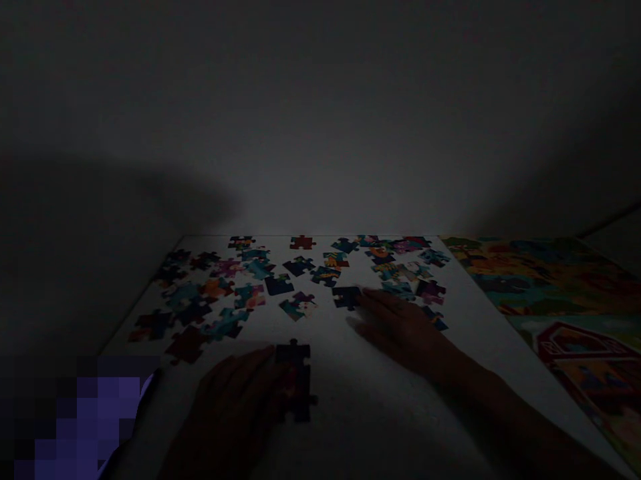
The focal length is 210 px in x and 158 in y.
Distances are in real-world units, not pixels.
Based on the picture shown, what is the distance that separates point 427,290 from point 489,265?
0.551 feet

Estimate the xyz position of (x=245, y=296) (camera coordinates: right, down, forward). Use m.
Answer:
(-0.123, 0.123, 0.335)

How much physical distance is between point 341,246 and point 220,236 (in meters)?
0.268

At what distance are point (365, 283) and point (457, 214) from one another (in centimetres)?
31.5

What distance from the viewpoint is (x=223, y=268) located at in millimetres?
379

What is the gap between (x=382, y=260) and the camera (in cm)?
41.9

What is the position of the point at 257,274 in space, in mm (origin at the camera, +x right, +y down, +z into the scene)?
(-115, 84, 374)

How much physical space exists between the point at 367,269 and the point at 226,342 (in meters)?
0.272

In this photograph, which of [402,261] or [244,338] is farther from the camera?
[402,261]

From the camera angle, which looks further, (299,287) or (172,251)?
(172,251)

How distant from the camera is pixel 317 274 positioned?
1.240ft

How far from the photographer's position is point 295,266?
0.392 meters

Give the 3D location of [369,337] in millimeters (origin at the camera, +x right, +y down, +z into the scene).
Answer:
(66, 174, 284)

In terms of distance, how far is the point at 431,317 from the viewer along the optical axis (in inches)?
12.94

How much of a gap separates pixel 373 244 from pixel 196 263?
36.4 cm

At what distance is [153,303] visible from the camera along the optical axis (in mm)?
313

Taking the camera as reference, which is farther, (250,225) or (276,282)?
(250,225)

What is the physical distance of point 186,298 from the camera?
1.065 feet

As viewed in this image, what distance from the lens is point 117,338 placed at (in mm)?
271

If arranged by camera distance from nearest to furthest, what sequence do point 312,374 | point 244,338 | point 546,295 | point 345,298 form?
1. point 312,374
2. point 244,338
3. point 345,298
4. point 546,295

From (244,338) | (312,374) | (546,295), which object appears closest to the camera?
(312,374)

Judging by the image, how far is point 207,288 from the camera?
1.123ft

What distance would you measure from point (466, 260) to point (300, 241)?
342 mm
